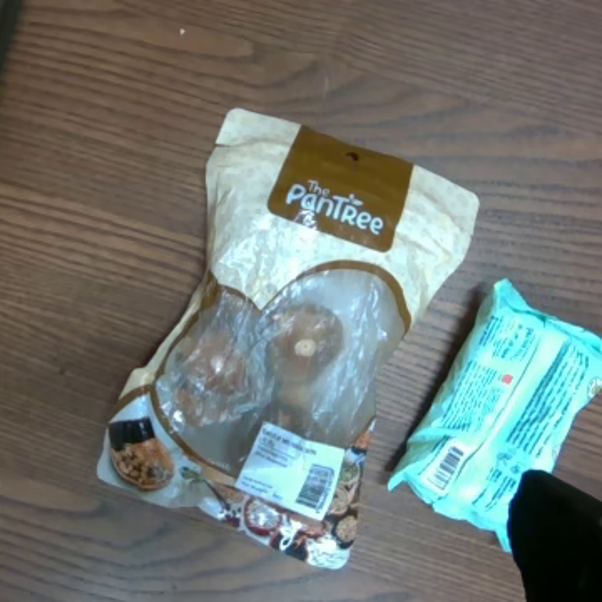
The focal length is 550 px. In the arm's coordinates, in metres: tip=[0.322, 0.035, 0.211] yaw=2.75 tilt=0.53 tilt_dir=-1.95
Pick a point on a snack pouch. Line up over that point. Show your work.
Snack pouch: at (238, 437)
Where the gripper would land: (245, 394)
Gap right in the image ≈ -0.004 m
Gap up in the image ≈ -0.022 m
Image right, in the arm's axes = (cos(yaw), sin(yaw)) = (cos(2.75), sin(2.75)) = (-0.924, 0.382)
Image up, in the arm's axes = (-sin(yaw), cos(yaw)) = (-0.382, -0.924)
Move = gap right × image right + gap up × image up = -0.004 × (-0.924, 0.382) + (-0.022) × (-0.382, -0.924) = (0.012, 0.019) m
New position = tip + move = (0.322, 0.035) + (0.012, 0.019) = (0.334, 0.054) m
Length of the move = √(0.012² + 0.019²) = 0.022 m
Lined up already (within 0.02 m)? 0.022 ≥ 0.02, so no
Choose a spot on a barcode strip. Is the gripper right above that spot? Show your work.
Barcode strip: at (313, 495)
Where the gripper would land: (245, 394)
Gap right in the image ≈ 0.035 m
Gap up in the image ≈ -0.051 m
Image right, in the arm's axes = (cos(yaw), sin(yaw)) = (cos(2.75), sin(2.75)) = (-0.924, 0.382)
Image up, in the arm's axes = (-sin(yaw), cos(yaw)) = (-0.382, -0.924)
Move = gap right × image right + gap up × image up = 0.035 × (-0.924, 0.382) + (-0.051) × (-0.382, -0.924) = (-0.013, 0.060) m
New position = tip + move = (0.322, 0.035) + (-0.013, 0.060) = (0.309, 0.095) m
Length of the move = √((-0.013)² + 0.060²) = 0.061 m
Lined up (within 0.02 m)? 0.061 ≥ 0.02, so no
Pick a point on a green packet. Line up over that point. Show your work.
Green packet: at (535, 365)
Where the gripper would land: (245, 394)
Gap right in the image ≈ 0.152 m
Gap up in the image ≈ 0.016 m
Image right, in the arm's axes = (cos(yaw), sin(yaw)) = (cos(2.75), sin(2.75)) = (-0.924, 0.382)
Image up, in the arm's axes = (-sin(yaw), cos(yaw)) = (-0.382, -0.924)
Move = gap right × image right + gap up × image up = 0.152 × (-0.924, 0.382) + 0.016 × (-0.382, -0.924) = (-0.147, 0.043) m
New position = tip + move = (0.322, 0.035) + (-0.147, 0.043) = (0.175, 0.078) m
Length of the move = √((-0.147)² + 0.043²) = 0.153 m
Lined up already (within 0.02 m)? 0.153 ≥ 0.02, so no
